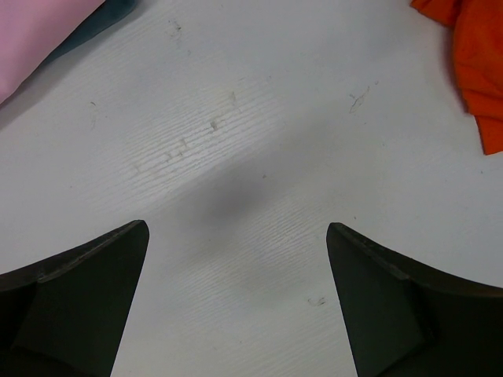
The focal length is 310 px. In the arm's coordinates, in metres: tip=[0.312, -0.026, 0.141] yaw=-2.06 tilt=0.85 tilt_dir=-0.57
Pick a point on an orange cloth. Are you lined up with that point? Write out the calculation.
Orange cloth: pixel (475, 20)
Spot straight below the gripper: (230, 207)
Error right in the picture ≈ 0.216 m
Error up in the picture ≈ 0.166 m
Picture right, in the arm's axes = (cos(yaw), sin(yaw)) = (cos(-2.06), sin(-2.06)) = (-0.470, -0.883)
Picture up, in the arm's axes = (-sin(yaw), cos(yaw)) = (0.883, -0.470)
Move = error right * picture right + error up * picture up = 0.216 * (-0.470, -0.883) + 0.166 * (0.883, -0.470) = (0.045, -0.269) m
New position = tip + move = (0.312, -0.026) + (0.045, -0.269) = (0.357, -0.295) m
Distance to move = sqrt(0.045^2 + (-0.269)^2) = 0.273 m
Lined up (within 0.02 m)? 0.273 >= 0.02, so no
